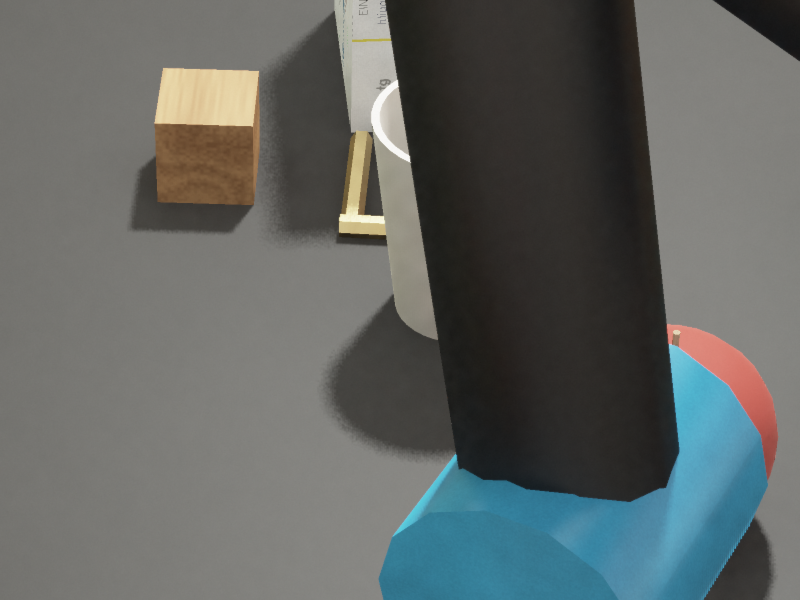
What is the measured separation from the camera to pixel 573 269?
725mm

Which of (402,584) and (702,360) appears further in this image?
(702,360)

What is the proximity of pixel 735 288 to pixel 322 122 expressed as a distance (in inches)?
7.80

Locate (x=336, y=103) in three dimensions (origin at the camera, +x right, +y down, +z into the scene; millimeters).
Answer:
(-27, -84, 1203)

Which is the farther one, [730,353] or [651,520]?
[730,353]

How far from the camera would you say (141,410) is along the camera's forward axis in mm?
1044

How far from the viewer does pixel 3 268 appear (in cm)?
110.8

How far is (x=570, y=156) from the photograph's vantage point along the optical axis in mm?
707

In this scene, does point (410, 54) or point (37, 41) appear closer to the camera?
point (410, 54)

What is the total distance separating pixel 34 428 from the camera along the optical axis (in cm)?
103.4

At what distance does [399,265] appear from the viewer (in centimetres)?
106.7

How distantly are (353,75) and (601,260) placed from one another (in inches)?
17.84

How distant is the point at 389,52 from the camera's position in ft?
3.809

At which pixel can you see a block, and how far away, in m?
[207,136], 1.123 m

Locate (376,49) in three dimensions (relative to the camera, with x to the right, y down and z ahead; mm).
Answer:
(-10, -104, 1159)

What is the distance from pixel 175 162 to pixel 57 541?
0.204 meters

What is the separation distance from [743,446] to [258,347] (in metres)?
0.305

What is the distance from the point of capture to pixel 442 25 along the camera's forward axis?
68.9 centimetres
